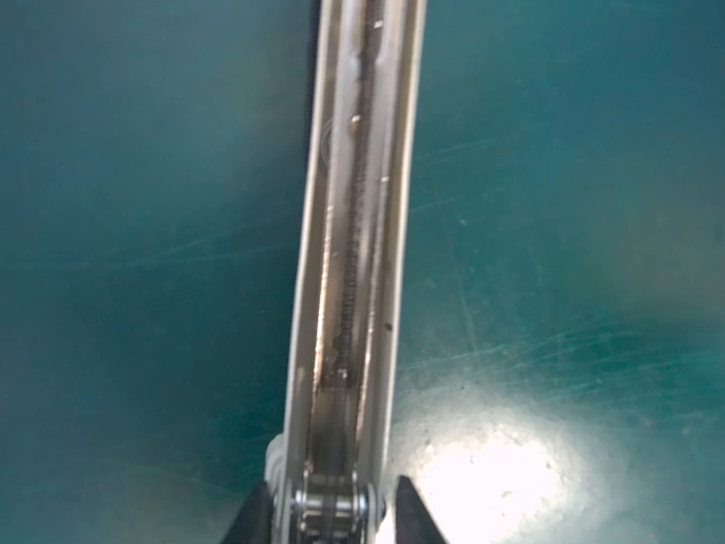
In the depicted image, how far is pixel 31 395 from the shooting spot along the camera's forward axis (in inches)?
3.77

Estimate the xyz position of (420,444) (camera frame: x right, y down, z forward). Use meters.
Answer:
(0.016, 0.048, 0.112)

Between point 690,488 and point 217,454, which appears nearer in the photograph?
point 217,454

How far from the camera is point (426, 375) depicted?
11.2cm

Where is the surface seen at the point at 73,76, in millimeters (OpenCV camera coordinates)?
(-80, -51, 95)

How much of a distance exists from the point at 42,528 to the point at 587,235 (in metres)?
0.177

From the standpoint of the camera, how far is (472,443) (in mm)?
114

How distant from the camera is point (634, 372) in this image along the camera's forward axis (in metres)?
0.121

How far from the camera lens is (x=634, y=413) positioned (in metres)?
0.121

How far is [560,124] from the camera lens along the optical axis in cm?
11.5

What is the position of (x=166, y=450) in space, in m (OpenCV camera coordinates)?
(-0.057, 0.048, 0.101)

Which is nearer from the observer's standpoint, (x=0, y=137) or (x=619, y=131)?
(x=0, y=137)

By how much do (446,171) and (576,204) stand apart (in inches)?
1.61

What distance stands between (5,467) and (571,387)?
6.53 inches

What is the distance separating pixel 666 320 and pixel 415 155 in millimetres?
90

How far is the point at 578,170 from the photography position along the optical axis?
11.6 centimetres

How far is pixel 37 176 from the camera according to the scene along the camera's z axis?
95 mm

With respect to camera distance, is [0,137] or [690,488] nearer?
[0,137]

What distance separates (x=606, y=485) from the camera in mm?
120

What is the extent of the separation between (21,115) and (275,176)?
0.234 feet

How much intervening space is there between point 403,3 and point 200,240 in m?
0.077
